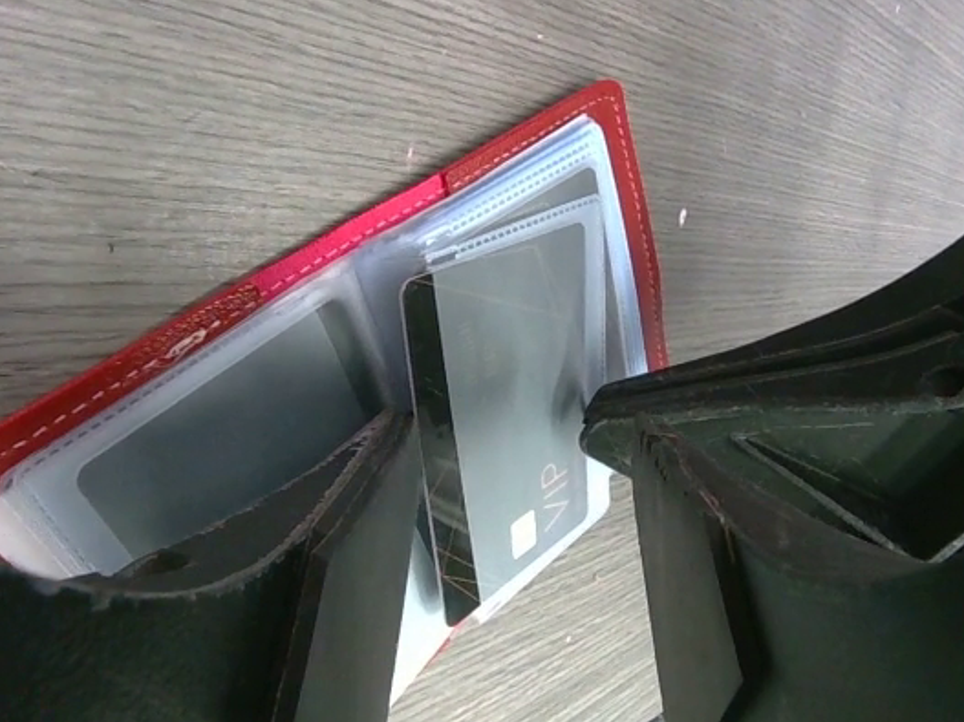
Input: Stitching this image onto the right end of a panorama, would the red cover at <44, 421> sit nearer the stitch line than the far edge?
[A] yes
[B] no
Output: [A]
Input: Hooking the red cover at <44, 421> and towing it leftward across the picture would take it which way, toward the centre or away from the centre?
[A] away from the centre
[B] toward the centre
Output: [A]
